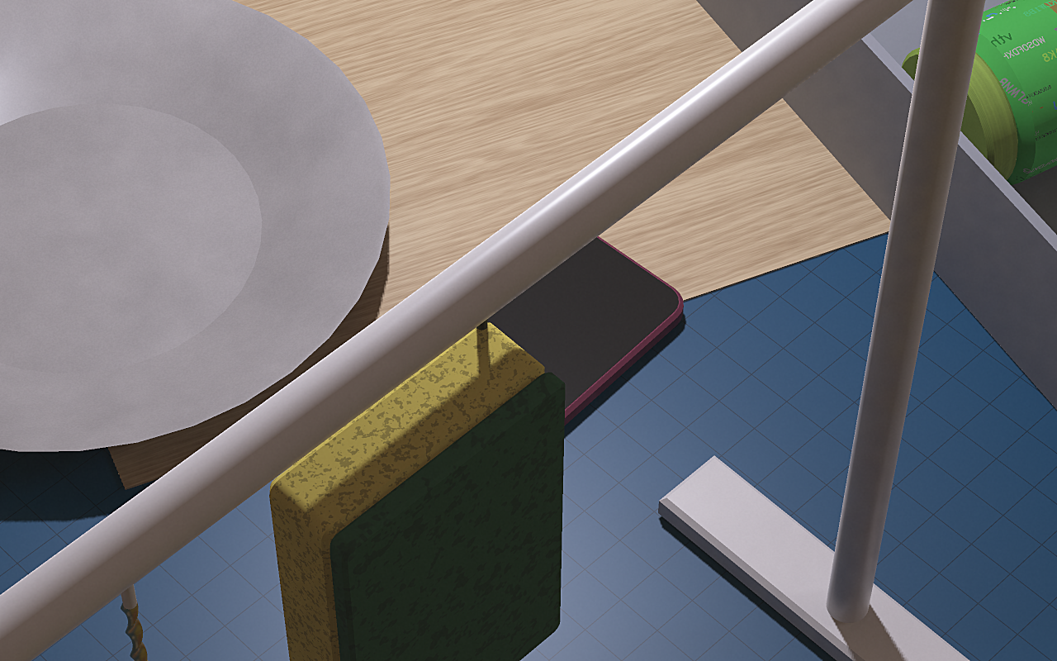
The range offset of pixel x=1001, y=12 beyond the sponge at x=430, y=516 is 456 millimetres.
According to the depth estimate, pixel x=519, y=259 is 652 millimetres from the camera.
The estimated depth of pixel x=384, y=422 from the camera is 650 millimetres.
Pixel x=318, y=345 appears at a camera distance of 1050 millimetres.
